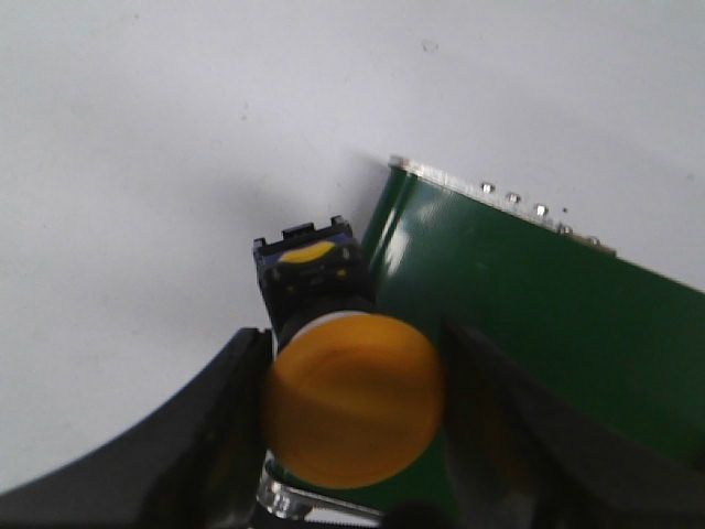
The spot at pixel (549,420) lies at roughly 79 mm from the camera.
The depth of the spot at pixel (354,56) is 293 mm.
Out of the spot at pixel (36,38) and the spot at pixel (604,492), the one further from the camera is the spot at pixel (36,38).
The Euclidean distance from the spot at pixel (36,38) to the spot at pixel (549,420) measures 290 mm.
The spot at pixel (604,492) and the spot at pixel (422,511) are 70 mm apart.
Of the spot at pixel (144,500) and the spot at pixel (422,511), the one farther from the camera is the spot at pixel (422,511).
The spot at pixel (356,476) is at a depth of 105 mm.
